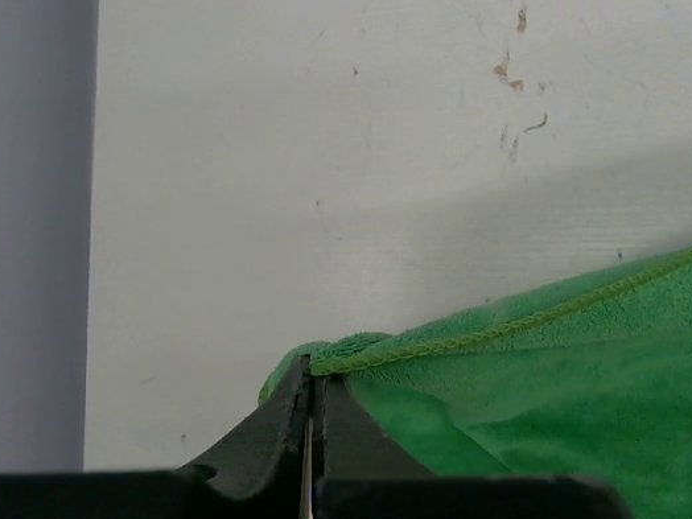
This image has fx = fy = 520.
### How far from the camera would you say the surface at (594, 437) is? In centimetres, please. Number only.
25.0

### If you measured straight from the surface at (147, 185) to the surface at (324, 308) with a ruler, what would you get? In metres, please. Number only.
0.160

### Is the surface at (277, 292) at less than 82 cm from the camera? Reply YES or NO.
YES

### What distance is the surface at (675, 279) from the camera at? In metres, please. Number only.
0.246

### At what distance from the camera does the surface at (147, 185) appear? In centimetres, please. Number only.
37.3

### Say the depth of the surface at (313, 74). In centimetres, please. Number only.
34.9

